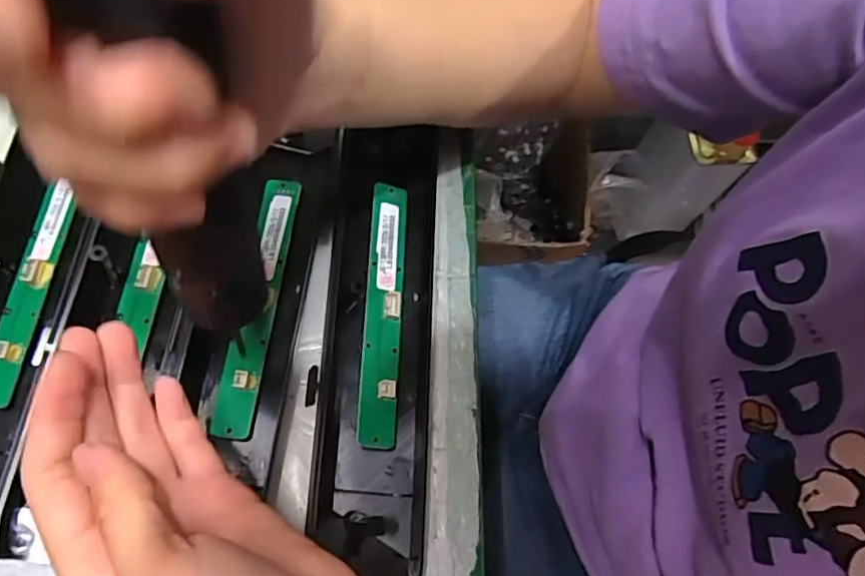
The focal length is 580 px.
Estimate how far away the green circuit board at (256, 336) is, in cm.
29.2
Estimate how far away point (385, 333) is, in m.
0.284
